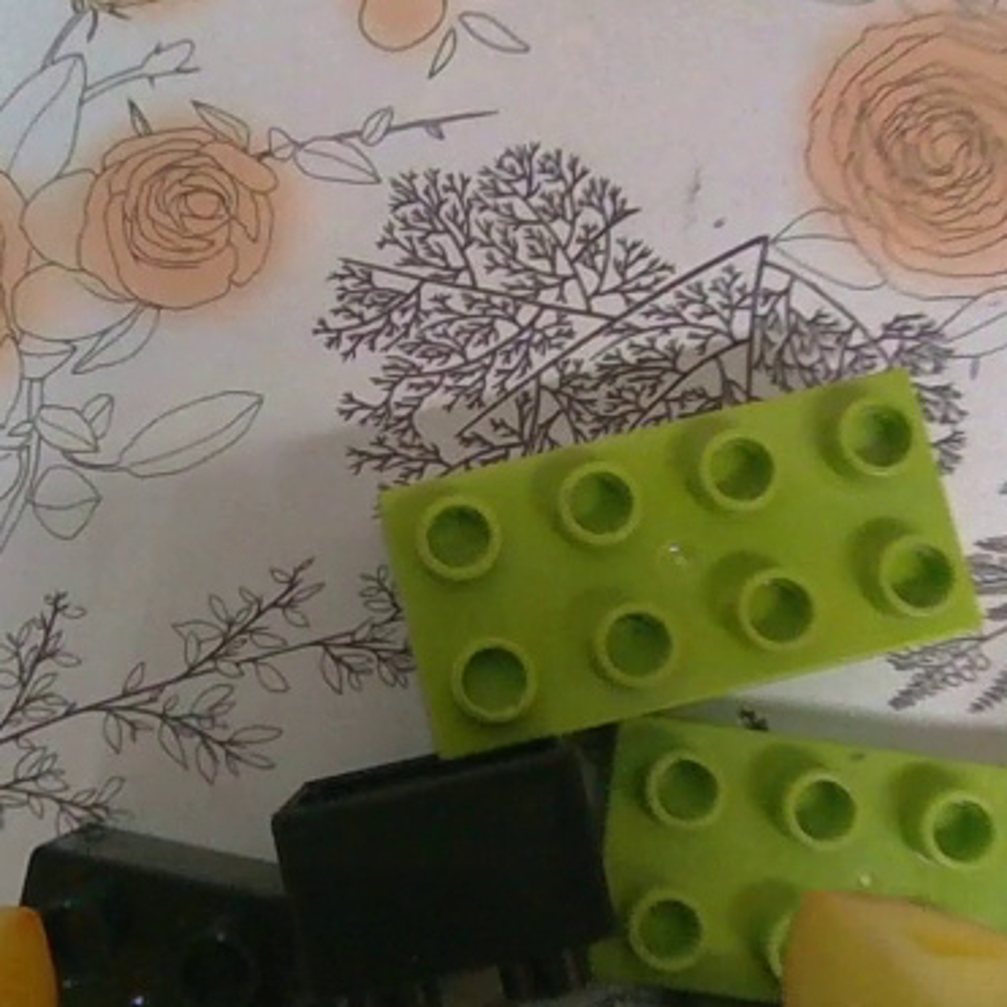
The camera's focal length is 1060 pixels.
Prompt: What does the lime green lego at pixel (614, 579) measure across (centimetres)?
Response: 3.1 centimetres

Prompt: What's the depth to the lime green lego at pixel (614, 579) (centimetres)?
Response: 11.8 centimetres

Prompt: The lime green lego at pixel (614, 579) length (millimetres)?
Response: 62 millimetres

